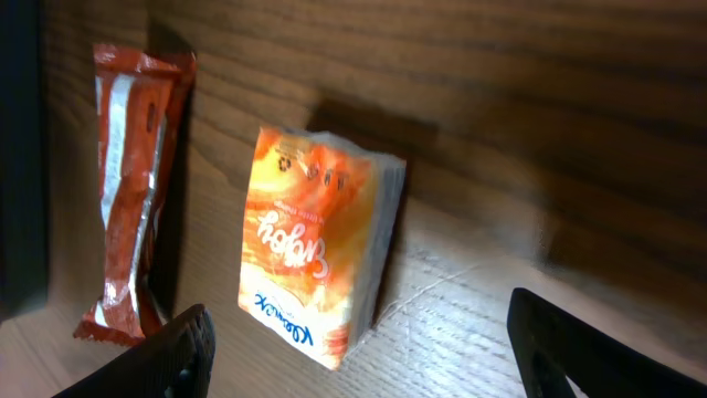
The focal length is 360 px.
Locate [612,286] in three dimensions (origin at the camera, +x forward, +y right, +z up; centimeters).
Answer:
(10.1, 7.5, -2.5)

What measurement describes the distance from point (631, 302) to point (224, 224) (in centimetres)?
16.8

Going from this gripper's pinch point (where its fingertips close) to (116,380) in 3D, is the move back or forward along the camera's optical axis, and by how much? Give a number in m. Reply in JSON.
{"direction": "back", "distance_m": 0.034}

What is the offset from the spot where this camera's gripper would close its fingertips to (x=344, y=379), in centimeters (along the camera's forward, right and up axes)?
(6.0, -0.2, -4.4)

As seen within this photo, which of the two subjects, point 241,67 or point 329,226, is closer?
point 329,226

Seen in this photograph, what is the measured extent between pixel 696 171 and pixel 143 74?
0.709 ft

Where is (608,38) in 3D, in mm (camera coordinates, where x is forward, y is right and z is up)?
(96, 70, 43)

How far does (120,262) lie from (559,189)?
7.81 inches

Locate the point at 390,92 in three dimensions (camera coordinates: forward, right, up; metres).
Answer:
(0.130, 0.015, 0.038)

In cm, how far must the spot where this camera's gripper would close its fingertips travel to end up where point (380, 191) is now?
4.3

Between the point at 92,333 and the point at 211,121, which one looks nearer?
the point at 211,121

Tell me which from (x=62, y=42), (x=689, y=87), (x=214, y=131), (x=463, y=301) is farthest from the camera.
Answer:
(x=62, y=42)

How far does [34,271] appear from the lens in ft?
1.023

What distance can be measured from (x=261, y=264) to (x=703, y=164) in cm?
13.0

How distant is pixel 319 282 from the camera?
115mm

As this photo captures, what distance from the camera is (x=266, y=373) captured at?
0.181 metres

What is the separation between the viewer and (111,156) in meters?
0.181

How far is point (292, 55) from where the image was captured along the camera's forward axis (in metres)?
0.152

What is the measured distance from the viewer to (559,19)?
101 millimetres

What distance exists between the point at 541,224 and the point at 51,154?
1.158 ft

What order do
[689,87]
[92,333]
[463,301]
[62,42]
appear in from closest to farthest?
1. [689,87]
2. [463,301]
3. [92,333]
4. [62,42]

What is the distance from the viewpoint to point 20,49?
0.269 meters

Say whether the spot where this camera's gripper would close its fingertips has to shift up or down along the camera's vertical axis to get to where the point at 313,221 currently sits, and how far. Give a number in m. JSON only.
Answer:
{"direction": "up", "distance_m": 0.027}

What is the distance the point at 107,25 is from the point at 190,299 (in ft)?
0.588

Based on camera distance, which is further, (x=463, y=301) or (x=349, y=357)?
(x=349, y=357)

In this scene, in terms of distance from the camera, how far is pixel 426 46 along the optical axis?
122 mm

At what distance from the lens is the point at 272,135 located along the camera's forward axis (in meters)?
0.124
